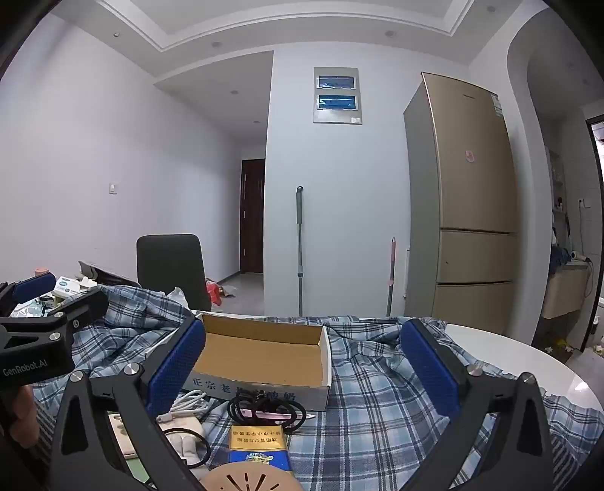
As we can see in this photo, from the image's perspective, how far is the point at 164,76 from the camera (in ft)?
4.835

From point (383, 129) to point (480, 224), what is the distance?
34.90 inches

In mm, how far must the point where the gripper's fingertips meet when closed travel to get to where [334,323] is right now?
343

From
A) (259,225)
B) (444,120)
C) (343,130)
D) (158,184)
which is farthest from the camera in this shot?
(259,225)

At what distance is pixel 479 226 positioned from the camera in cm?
84.1

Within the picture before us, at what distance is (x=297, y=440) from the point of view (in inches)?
7.12

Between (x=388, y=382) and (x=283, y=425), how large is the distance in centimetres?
16.5

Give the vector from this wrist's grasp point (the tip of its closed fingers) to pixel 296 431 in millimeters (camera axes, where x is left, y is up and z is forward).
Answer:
(6, -156, 66)

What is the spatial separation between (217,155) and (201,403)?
3.580 meters

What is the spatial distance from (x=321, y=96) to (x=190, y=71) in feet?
4.337

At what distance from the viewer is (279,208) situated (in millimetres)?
1468

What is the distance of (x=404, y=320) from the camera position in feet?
1.319

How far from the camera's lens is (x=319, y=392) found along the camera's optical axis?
221mm

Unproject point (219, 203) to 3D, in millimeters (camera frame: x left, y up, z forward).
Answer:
(1261, 757, 3396)

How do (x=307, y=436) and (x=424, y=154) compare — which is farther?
(x=424, y=154)

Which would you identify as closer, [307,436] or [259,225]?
[307,436]

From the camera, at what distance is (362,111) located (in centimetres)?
132.4

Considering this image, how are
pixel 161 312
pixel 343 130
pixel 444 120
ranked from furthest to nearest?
pixel 343 130 > pixel 444 120 > pixel 161 312

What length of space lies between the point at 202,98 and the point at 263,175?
2.072 meters

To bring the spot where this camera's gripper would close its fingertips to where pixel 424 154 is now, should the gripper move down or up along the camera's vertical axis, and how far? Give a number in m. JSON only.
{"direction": "up", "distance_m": 0.549}

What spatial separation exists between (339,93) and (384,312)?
1534mm

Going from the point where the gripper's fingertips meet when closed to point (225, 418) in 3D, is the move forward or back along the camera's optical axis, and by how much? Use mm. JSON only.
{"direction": "forward", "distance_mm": 74}

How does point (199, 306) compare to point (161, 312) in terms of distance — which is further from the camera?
point (199, 306)

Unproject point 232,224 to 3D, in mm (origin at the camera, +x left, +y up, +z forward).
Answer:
(1201, 479, 3935)

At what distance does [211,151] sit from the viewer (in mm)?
2976

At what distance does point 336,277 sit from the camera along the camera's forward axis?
1.456 meters

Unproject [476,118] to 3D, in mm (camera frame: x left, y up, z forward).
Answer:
(-890, 678, 767)
